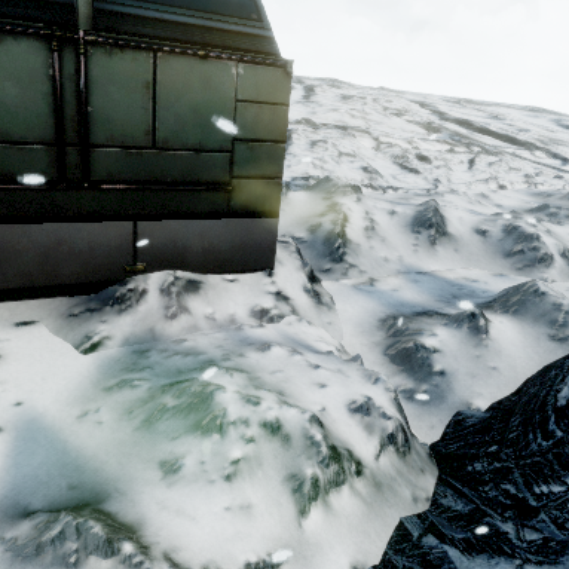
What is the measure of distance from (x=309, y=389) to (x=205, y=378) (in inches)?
33.5

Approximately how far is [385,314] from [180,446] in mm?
3582

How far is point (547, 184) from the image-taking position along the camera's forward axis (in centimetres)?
1583

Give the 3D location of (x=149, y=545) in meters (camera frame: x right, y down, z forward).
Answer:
(-0.73, 1.38, 2.60)

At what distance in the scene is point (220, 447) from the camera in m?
3.25

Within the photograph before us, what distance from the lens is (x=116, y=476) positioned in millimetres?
3236

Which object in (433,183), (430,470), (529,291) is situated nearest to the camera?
(430,470)

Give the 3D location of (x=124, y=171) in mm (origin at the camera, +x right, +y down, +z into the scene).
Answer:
(-1714, -1213, 4938)

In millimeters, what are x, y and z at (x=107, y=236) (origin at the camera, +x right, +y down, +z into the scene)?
(-1938, -532, 5105)

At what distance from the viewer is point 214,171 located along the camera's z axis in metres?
5.40

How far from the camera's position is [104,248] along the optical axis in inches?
202

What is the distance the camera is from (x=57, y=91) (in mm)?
4388

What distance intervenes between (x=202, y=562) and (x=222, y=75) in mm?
4500

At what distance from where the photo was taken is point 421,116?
25.9m

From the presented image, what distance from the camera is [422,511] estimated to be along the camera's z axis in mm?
3618

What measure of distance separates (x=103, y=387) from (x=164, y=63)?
3247 mm

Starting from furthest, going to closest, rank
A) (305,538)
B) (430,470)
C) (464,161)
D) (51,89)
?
(464,161), (51,89), (430,470), (305,538)

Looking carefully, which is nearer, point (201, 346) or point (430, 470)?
point (430, 470)

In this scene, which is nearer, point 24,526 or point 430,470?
point 24,526

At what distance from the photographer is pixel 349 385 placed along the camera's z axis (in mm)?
4059

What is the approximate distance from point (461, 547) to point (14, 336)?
14.1ft

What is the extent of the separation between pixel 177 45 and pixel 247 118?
3.52 feet

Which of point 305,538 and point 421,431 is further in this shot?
point 421,431
